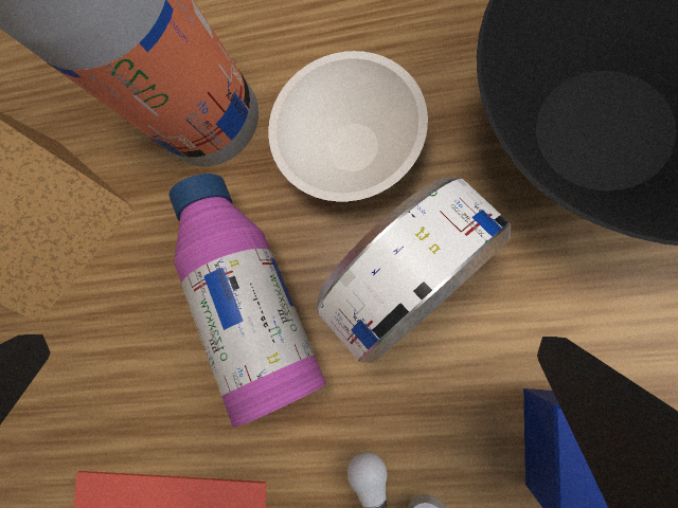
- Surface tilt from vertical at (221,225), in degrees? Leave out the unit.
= 51
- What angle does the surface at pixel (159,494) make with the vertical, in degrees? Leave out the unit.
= 90
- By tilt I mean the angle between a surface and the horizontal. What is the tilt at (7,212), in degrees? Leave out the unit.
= 44
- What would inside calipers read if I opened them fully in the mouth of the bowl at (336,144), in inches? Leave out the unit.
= 2.9
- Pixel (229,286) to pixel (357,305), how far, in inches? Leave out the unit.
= 2.7
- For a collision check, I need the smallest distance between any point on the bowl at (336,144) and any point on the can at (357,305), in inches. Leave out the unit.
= 0.8
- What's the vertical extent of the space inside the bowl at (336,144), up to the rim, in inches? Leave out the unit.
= 1.1
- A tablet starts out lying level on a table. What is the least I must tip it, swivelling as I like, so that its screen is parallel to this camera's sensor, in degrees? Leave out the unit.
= 13
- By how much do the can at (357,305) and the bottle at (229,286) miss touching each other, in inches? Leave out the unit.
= 0.6
